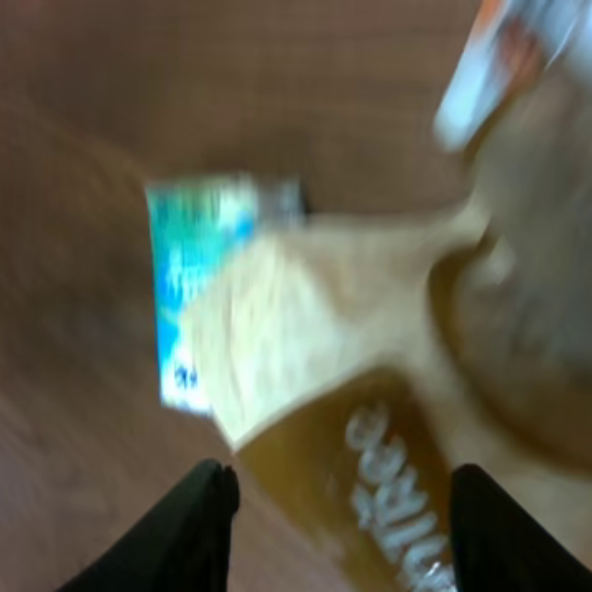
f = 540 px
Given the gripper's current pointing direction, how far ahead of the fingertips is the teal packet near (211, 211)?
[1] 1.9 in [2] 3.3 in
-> 2
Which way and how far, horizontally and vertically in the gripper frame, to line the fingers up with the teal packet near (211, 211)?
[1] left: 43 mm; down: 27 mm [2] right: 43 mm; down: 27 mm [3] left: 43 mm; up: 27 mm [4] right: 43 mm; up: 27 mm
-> 3
